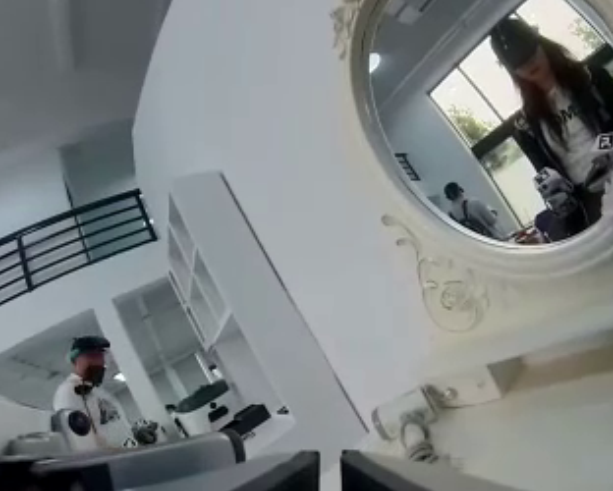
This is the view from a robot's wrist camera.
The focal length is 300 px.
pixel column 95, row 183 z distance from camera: 3544 mm.
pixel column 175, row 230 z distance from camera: 1428 mm.
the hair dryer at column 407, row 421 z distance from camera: 430 mm.
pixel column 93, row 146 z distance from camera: 3435 mm.
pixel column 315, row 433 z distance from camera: 988 mm.
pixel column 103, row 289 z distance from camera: 2884 mm.
